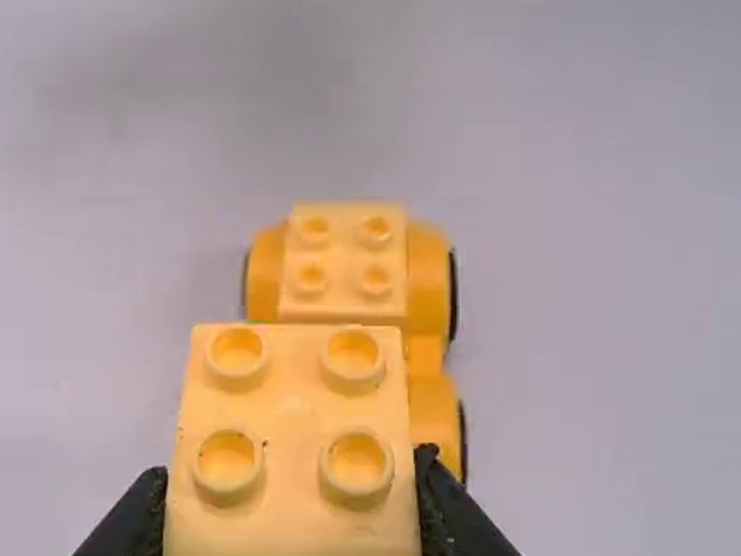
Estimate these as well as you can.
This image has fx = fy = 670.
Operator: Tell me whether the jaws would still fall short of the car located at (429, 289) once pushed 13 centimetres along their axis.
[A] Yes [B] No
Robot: [B]
